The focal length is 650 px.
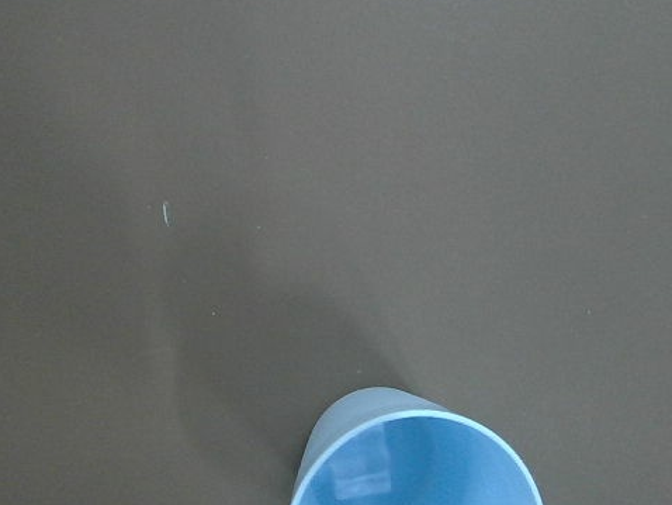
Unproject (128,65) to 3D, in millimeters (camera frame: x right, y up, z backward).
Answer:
(-81, 73, -257)

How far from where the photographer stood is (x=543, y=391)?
27.1 centimetres

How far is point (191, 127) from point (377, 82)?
76mm

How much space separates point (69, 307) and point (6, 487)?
0.239 ft

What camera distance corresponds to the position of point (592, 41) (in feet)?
0.895

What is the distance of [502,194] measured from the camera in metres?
0.270

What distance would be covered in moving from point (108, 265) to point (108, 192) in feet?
0.093

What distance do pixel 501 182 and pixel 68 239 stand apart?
0.174 meters

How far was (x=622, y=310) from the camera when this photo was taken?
27.4 centimetres

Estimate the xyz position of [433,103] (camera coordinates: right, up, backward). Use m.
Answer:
(0.040, 0.061, -0.267)

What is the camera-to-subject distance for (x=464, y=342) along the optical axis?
269 millimetres

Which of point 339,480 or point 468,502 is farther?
point 339,480

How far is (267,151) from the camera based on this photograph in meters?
0.262

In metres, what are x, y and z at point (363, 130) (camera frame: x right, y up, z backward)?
(0.011, 0.050, -0.265)

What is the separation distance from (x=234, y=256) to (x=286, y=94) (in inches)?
2.67

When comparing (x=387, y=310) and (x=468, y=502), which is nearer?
(x=468, y=502)

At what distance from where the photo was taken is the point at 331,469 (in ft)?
0.857

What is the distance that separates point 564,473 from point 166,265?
0.185 m

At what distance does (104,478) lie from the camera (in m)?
0.257

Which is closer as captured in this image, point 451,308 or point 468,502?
point 468,502

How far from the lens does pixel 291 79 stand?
0.861 feet
